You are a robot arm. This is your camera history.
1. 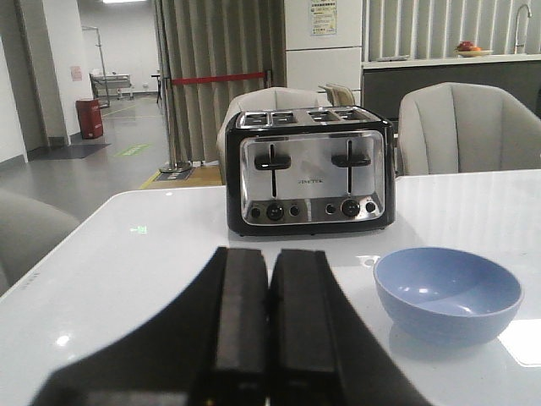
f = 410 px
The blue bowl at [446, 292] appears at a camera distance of 46.1 cm.
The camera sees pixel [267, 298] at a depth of 9.7 cm.
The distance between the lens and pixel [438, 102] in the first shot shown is 138.8 cm.
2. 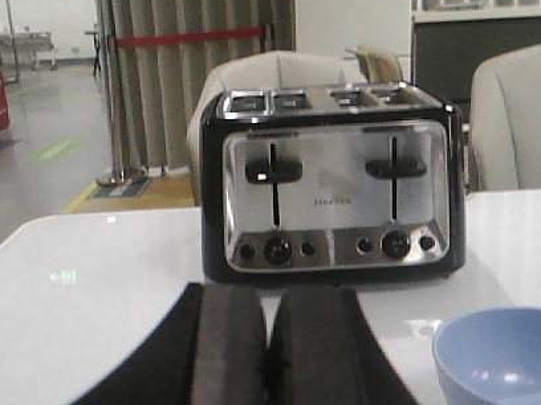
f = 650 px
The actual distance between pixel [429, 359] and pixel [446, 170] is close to 18.7 cm.
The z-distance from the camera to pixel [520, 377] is 46.7 cm.
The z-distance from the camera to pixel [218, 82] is 152.2 cm.
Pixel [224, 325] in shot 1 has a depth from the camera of 8.5 cm.
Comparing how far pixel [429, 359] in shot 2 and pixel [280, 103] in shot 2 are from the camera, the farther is pixel [280, 103] in shot 2.
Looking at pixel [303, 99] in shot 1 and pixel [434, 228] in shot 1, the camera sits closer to pixel [434, 228] in shot 1.
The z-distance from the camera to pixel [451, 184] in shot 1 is 87.2 cm.
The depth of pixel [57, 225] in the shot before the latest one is 73.4 cm.
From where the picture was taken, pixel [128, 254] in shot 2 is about 78.0 cm away.
